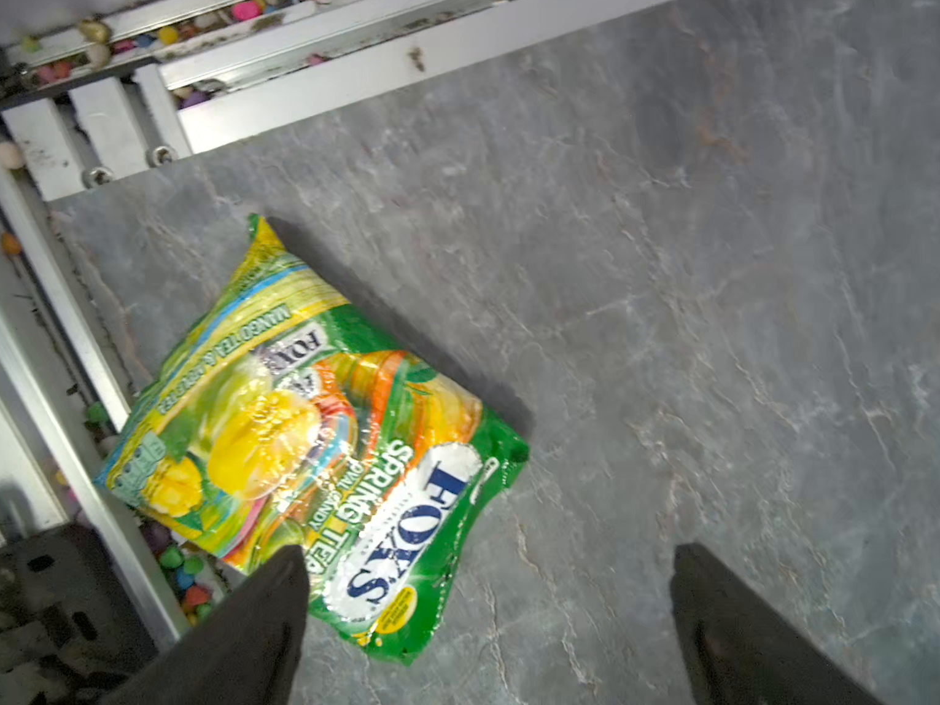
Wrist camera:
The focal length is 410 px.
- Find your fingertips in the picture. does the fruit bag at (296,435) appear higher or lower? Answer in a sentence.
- The fruit bag at (296,435) is higher in the picture.
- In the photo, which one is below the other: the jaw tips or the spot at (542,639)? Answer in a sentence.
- The spot at (542,639) appears below the jaw tips in the photo.
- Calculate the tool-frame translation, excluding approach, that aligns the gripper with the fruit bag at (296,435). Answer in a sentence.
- Aligning the claw with the fruit bag at (296,435) in the tool frame takes 77 millimeters left and 25 millimeters down.
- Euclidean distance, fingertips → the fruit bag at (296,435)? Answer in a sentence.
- Distance from the claw tips to the fruit bag at (296,435) is estimated at 109 millimeters.
